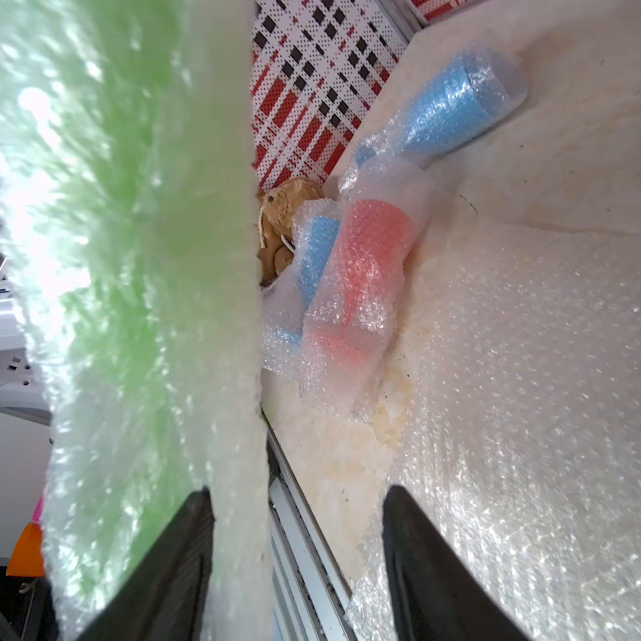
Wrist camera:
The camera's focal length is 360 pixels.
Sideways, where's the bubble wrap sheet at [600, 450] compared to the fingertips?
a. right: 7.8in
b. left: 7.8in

a

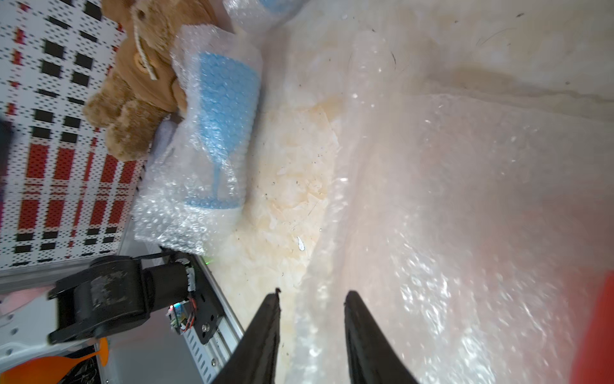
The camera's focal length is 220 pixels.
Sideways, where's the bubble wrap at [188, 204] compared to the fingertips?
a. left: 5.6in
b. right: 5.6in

a

